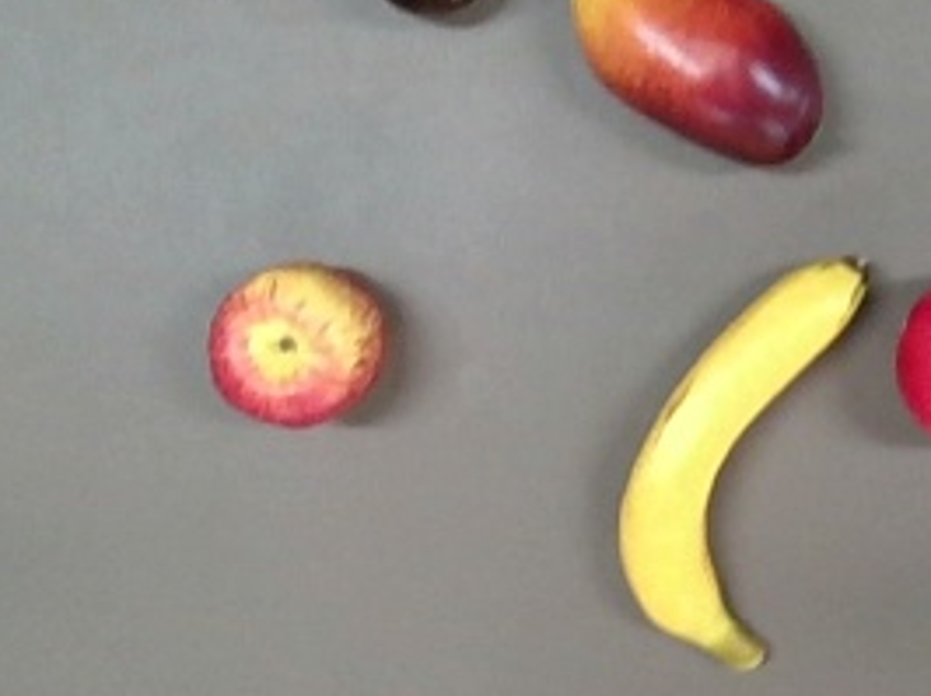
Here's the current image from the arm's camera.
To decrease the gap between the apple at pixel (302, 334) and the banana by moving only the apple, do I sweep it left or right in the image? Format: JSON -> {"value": "right"}
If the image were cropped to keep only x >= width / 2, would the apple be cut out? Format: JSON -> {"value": "yes"}
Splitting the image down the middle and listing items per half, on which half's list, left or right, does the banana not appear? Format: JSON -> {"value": "left"}
